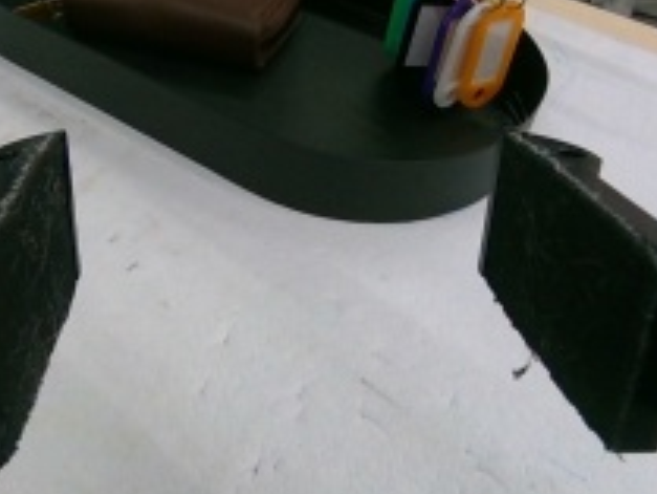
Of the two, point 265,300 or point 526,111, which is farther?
point 526,111

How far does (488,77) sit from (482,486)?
0.163 meters

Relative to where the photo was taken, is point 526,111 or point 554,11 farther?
point 554,11

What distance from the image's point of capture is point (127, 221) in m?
0.238

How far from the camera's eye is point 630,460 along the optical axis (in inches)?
8.14

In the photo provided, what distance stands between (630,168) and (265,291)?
0.170 m

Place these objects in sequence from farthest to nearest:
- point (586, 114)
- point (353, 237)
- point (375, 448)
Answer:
point (586, 114)
point (353, 237)
point (375, 448)

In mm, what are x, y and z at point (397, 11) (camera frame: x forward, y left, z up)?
(289, -28, 99)

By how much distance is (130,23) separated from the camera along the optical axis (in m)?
0.301

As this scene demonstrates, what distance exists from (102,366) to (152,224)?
0.060 meters

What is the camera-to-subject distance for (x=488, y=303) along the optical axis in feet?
0.784

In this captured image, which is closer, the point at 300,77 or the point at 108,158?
the point at 108,158

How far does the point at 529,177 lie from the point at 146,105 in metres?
0.191

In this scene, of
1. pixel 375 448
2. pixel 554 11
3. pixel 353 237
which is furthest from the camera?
pixel 554 11

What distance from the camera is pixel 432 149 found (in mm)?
290

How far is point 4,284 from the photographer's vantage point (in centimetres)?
8.1

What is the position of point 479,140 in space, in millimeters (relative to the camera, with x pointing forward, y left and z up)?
(298, -62, 45)

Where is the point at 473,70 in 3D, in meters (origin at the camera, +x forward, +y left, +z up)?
(0.282, -0.057, 0.071)

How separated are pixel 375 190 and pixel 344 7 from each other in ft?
0.512

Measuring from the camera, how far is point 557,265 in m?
0.096

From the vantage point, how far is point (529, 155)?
103mm

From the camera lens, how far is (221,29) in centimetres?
29.6

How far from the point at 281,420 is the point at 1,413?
12.1 centimetres
